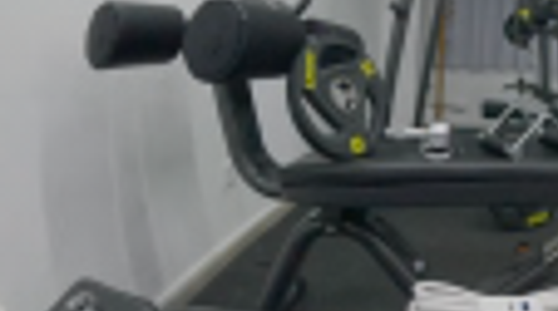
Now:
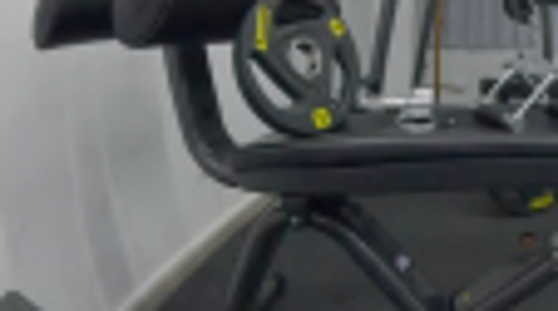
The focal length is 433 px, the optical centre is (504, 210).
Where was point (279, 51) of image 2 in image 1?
[323, 89]
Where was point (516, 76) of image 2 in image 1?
[515, 113]
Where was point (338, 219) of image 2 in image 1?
[365, 227]
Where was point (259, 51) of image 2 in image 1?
[308, 89]
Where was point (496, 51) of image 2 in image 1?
[496, 72]
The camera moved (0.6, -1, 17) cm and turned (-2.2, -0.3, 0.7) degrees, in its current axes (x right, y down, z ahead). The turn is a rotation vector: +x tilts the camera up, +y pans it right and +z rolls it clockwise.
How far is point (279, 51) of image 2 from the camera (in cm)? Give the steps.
Match in image 1: (323, 89)
Lens distortion: too large to triangulate
Depth ≈ 56.2 cm
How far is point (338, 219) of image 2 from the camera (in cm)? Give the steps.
Match in image 1: (365, 227)
Lens distortion: too large to triangulate
Depth ≈ 76.4 cm
